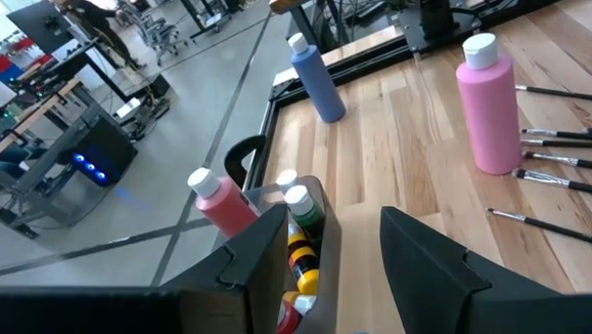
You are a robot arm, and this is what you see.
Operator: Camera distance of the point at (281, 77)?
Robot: Seen from the camera, the point at (281, 77) lies at a depth of 86.0 centimeters.
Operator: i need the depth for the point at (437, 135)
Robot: The point at (437, 135) is at a depth of 47.1 centimeters.
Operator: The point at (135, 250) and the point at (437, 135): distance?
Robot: The actual distance between the point at (135, 250) and the point at (437, 135) is close to 227.2 centimeters.
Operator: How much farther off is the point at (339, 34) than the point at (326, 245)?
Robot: Along the optical axis, the point at (339, 34) lies beyond the point at (326, 245) by 222.8 centimeters.
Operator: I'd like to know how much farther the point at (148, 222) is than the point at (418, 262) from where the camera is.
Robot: Taking the point at (418, 262) as the reference, the point at (148, 222) is farther away by 234.7 centimeters.
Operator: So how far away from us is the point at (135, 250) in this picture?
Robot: The photo places the point at (135, 250) at a depth of 224.6 centimeters.
